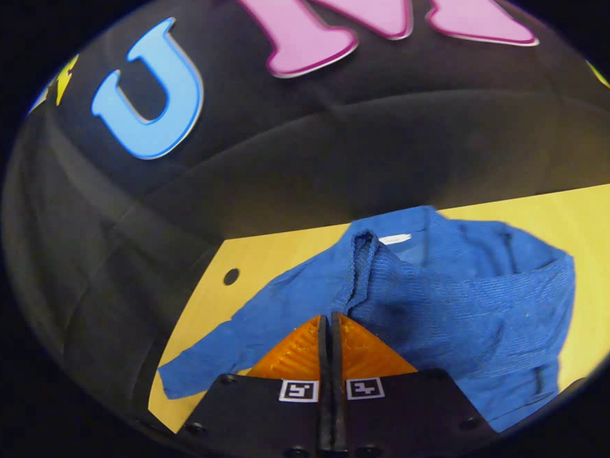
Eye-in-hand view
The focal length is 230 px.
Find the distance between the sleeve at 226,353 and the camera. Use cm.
Approximately 32.7 centimetres.
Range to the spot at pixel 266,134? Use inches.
That's 11.8 inches.
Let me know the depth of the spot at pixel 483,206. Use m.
Depth: 0.297 metres.
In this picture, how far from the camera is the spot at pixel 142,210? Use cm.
It's 55.6 centimetres away.
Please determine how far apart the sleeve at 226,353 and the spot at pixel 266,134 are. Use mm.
My estimate is 429 millimetres.
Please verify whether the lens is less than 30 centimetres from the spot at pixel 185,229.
No
